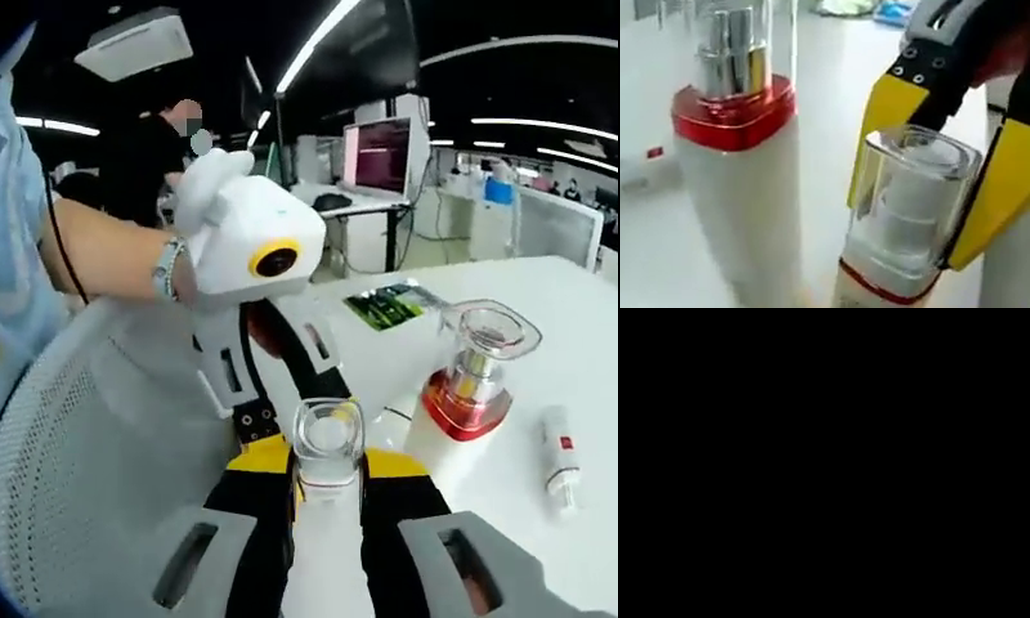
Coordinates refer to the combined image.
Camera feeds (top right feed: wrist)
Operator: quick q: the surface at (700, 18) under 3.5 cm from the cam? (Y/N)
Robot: N.
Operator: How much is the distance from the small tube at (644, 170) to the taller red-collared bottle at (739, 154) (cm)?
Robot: Straight line: 18.4 cm.
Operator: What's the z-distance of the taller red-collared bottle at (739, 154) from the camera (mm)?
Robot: 96 mm.
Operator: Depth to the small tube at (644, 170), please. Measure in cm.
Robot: 23.2 cm or so.
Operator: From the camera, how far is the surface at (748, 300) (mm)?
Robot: Somewhere near 148 mm.
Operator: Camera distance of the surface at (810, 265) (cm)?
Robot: I'd estimate 19.7 cm.
